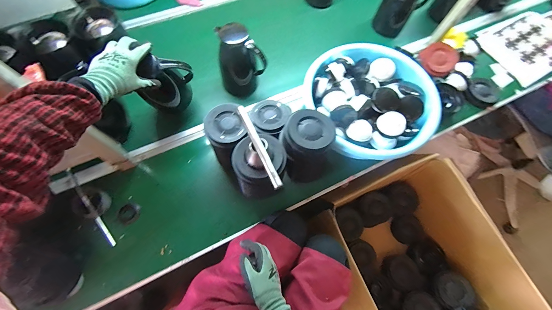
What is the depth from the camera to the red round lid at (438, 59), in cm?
88.7
